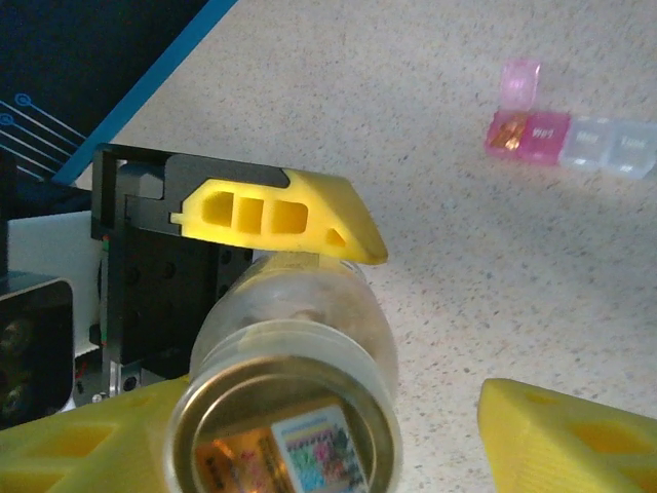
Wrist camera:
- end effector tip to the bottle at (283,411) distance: 3 centimeters
